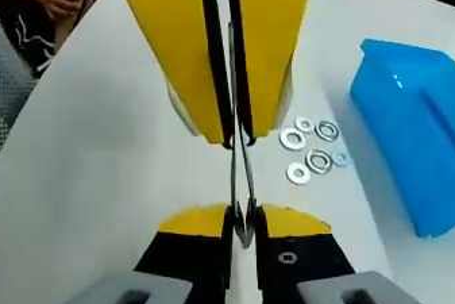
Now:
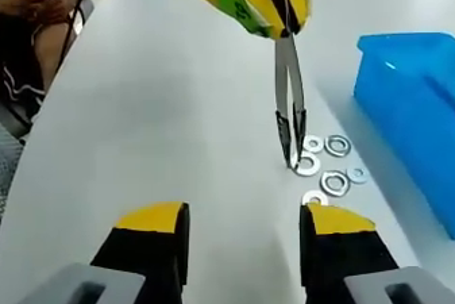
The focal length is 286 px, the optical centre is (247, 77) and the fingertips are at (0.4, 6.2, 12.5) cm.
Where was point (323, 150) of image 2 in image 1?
[313, 132]
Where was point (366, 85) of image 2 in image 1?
[363, 84]
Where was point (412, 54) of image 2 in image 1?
[410, 65]
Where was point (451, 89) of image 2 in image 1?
[440, 104]
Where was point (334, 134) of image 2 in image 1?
[325, 120]
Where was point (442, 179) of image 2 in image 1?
[416, 177]
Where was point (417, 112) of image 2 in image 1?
[403, 113]
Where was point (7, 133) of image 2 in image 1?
[22, 66]
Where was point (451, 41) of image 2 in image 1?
[448, 60]
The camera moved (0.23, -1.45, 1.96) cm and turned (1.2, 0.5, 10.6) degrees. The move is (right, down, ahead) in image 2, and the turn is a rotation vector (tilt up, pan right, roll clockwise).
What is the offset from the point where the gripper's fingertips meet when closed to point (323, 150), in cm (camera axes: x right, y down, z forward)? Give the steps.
Match in image 1: (313, 132)
Lens distortion: too large to triangulate
Estimated depth ≈ 18.4 cm
Right of the camera ≈ 5.1 cm
Down from the camera ≈ 5.0 cm
From the fingertips = (right, down, depth) - fingertips = (5.1, 5.0, 18.4) - (0.4, 6.2, 12.5) = (4.7, -1.2, 5.9) cm
Would the fingertips close on that exact spot? no
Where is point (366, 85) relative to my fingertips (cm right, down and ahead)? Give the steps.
Match in image 1: (363, 84)
Lens distortion: too large to triangulate
Estimated depth ≈ 20.9 cm
Right of the camera ≈ 9.3 cm
Down from the camera ≈ 0.7 cm
From the fingertips = (right, down, depth) - fingertips = (9.3, 0.7, 20.9) - (0.4, 6.2, 12.5) = (8.9, -5.5, 8.4) cm
Would the fingertips close on that exact spot? no
